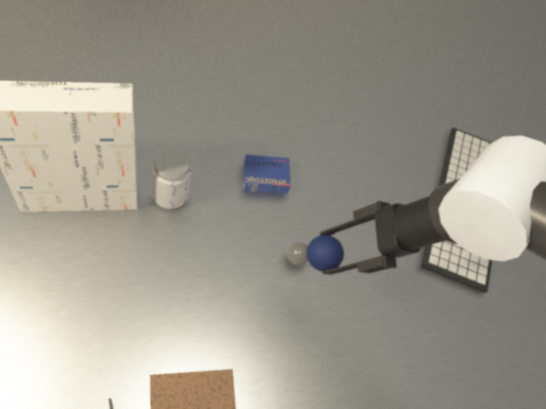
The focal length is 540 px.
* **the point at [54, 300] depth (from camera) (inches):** 34.8
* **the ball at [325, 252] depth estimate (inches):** 31.7
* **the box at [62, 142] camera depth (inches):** 30.7
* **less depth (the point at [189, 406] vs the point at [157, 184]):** point at [189, 406]
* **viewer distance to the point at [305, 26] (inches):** 51.3
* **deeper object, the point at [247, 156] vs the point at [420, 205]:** point at [247, 156]
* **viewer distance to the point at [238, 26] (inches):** 49.7
